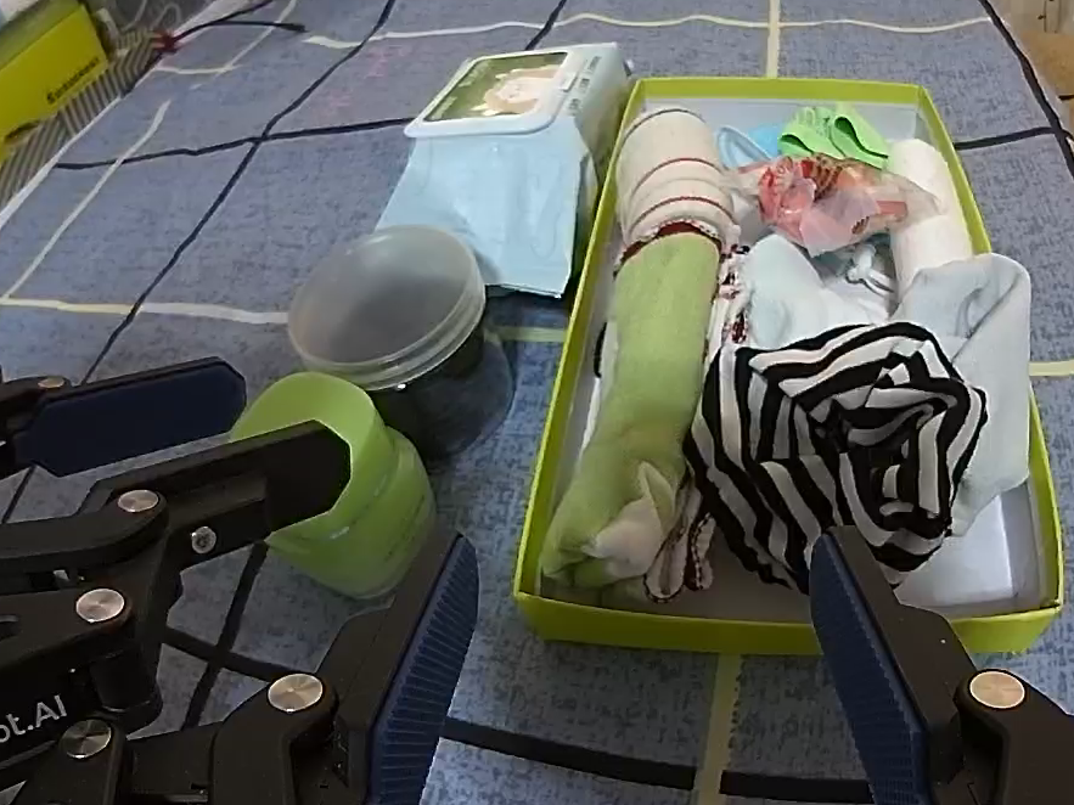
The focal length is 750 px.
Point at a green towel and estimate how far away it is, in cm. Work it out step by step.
Position in the image: (617, 510)
Endpoints: (600, 399), (690, 424)
Size in the image = √((690 - 600)² + (424 - 399)²) = 93 px
Physical size ≈ 2.6 cm
Distance = focal length · physical size / size in the image = 750 · 2.6 / 93 = 21.0 cm
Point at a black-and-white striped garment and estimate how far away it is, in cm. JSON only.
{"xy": [854, 427], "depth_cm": 18.7}
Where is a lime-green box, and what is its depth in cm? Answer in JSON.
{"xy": [900, 108], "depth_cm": 36.4}
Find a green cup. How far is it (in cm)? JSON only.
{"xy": [353, 547], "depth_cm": 20.8}
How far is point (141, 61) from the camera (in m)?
0.642
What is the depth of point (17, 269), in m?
0.406
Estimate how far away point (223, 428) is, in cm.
16.4
